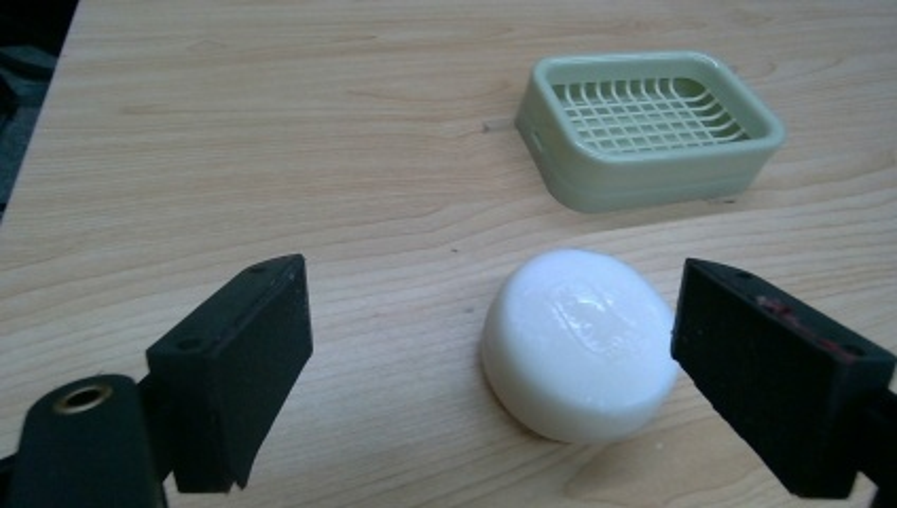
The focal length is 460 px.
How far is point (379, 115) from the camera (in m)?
0.257
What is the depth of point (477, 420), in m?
0.166
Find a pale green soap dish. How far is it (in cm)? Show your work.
Position in the image: (648, 128)
Edge pixels: (523, 140), (771, 112)
Span in pixels = sqrt((771 - 523)^2 + (140 - 112)^2) = 250 px
Actual span: about 13.1 cm
Depth = focal length * actual span / span in pixels = 460 * 13.1 / 250 = 24.1 cm
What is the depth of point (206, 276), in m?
0.188
